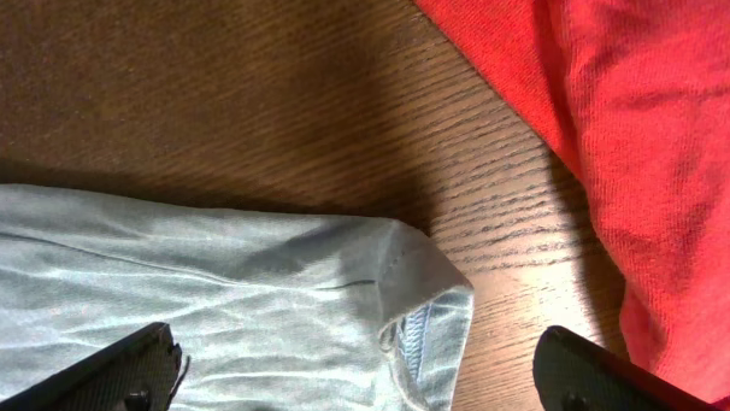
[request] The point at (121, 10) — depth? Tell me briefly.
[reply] Looks like 4.2 inches.
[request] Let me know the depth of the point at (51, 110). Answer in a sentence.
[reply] The camera is 4.6 inches from the point at (51, 110).
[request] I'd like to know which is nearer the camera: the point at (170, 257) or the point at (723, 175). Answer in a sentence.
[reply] The nearer one is the point at (723, 175).
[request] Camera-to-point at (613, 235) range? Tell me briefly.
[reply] 4.4 inches.
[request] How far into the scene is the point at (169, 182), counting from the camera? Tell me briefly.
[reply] Approximately 4.9 inches.
